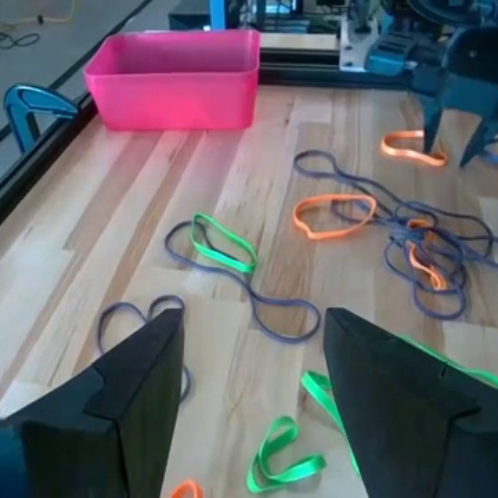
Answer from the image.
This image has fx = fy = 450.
Question: gripper has to go left to reach the pink basket at (170, 80)?
Answer: Yes.

Question: Please report the distance between the lens and the pink basket at (170, 80). I need it in centimetres.
Answer: 45.1 centimeters.

